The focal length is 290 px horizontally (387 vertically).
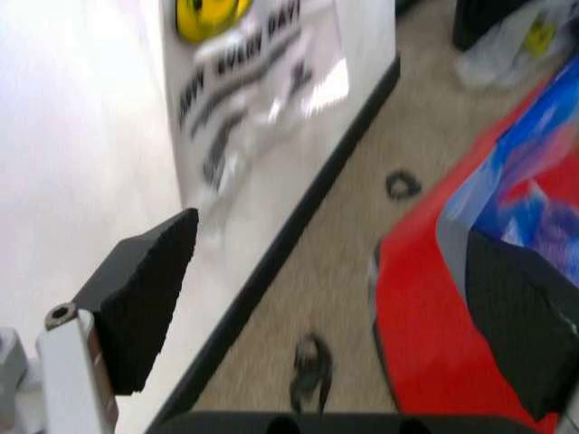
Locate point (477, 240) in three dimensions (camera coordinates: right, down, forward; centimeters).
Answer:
(6.5, 0.6, 10.0)

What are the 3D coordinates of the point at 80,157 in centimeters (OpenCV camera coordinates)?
(-19.8, -4.3, 27.5)

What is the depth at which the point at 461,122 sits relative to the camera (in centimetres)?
65.3

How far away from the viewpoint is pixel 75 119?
26.5 cm

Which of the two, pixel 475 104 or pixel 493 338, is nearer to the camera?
pixel 493 338

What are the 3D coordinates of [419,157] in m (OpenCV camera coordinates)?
(0.281, -0.097, 0.630)

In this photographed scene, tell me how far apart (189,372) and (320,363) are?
7.98 inches

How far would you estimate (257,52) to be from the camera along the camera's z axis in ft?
1.200

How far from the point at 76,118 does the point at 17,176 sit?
5.8 cm

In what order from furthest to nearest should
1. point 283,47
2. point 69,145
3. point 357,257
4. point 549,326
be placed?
point 357,257
point 283,47
point 69,145
point 549,326

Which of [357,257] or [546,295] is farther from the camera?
[357,257]

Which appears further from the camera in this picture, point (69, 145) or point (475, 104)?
point (475, 104)

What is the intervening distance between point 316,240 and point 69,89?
1.386 ft

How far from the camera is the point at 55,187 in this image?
26.6cm

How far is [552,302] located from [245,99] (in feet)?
1.186

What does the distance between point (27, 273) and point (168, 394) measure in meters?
0.236

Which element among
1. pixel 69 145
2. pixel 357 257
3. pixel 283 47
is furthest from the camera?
pixel 357 257

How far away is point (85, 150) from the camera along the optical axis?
277 mm

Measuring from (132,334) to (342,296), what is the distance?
459mm

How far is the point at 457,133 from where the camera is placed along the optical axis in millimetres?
640

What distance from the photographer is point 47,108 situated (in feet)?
0.815

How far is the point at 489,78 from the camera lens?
65.4 centimetres

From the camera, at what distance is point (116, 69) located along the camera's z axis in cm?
28.1
